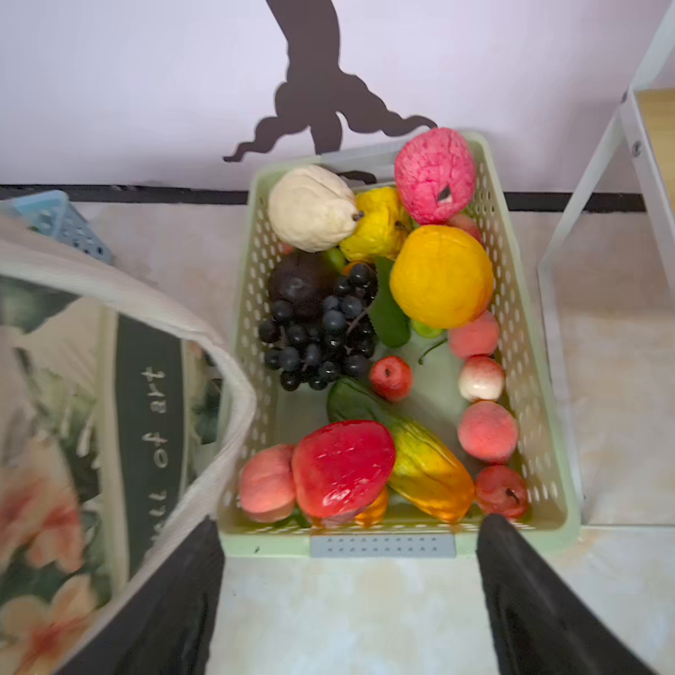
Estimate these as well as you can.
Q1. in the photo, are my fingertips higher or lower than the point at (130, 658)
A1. Higher.

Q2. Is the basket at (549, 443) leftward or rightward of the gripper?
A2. Right.

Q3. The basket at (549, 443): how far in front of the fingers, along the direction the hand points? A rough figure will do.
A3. Approx. 10 cm.

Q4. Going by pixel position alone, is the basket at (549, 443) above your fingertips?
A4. Yes.

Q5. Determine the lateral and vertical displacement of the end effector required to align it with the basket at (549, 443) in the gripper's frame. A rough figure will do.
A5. 12 cm right / 7 cm down.

